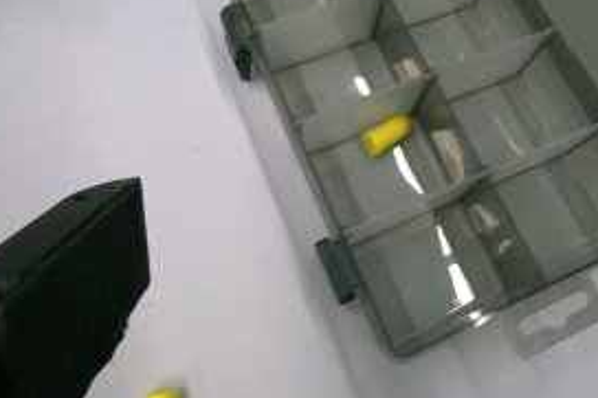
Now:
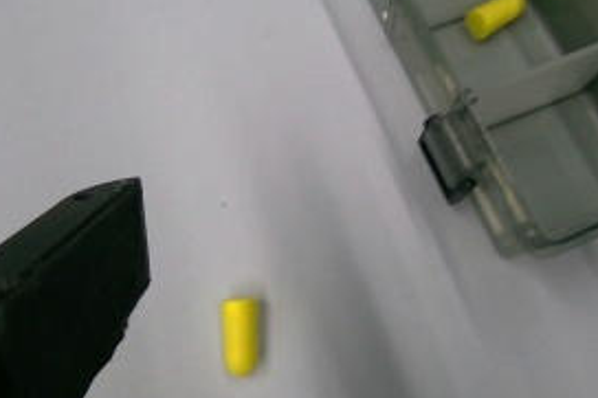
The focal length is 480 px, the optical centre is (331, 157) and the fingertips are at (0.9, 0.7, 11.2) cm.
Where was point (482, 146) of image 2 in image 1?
[357, 271]
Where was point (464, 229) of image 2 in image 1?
[356, 324]
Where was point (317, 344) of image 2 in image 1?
out of view
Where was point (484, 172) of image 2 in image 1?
[360, 290]
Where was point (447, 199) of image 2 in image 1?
[339, 301]
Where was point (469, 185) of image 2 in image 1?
[349, 298]
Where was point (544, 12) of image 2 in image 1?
[427, 131]
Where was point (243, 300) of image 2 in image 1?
[165, 393]
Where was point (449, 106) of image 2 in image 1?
[335, 233]
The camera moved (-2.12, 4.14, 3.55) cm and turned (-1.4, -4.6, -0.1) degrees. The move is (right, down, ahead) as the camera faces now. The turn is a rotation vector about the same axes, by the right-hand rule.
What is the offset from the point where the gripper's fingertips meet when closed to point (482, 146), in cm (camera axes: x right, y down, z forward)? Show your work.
Match in image 1: (357, 271)
Lens distortion: small
Without the rotation = (357, 271) rotated by (1.4, 4.6, 0.1) degrees = (395, 260)
Shift in y = 260 - 146 = 114 px
Pixels from centre = 260 - 157 = 103 px
Depth = (focal length * move down - pixels from centre * move ahead) / shift = (480 * 4.14 - 103 * 3.55) / 114 = (1987.2 - 365.65) / 114 = 1621.55 / 114 = 14.2 cm
Right of the camera = (x - centre x) * depth / focal length = (482 - 331) * 14.2 / 480 = 4.5 cm
Down from the camera = (y - centre y) * depth / focal length = (146 - 157) * 14.2 / 480 = -0.3 cm
From the fingertips = (right, down, depth) - fingertips = (4.5, -0.3, 14.2) - (0.9, 0.7, 11.2) = (3.6, -1.0, 3.0) cm
Is that point where the fingertips would close? no
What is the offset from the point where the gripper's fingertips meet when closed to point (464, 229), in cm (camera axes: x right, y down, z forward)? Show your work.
Match in image 1: (356, 324)
Lens distortion: small
Without the rotation = (356, 324) rotated by (1.4, 4.6, 0.1) degrees = (394, 312)
Shift in y = 312 - 229 = 83 px
Pixels from centre = 312 - 157 = 155 px
Depth = (focal length * move down - pixels from centre * move ahead) / shift = (480 * 4.14 - 155 * 3.55) / 83 = (1987.2 - 550.25) / 83 = 1436.95 / 83 = 17.3 cm
Right of the camera = (x - centre x) * depth / focal length = (464 - 331) * 17.3 / 480 = 4.8 cm
Down from the camera = (y - centre y) * depth / focal length = (229 - 157) * 17.3 / 480 = 2.6 cm
From the fingertips = (right, down, depth) - fingertips = (4.8, 2.6, 17.3) - (0.9, 0.7, 11.2) = (3.9, 1.9, 6.1) cm
Is that point where the fingertips would close? no
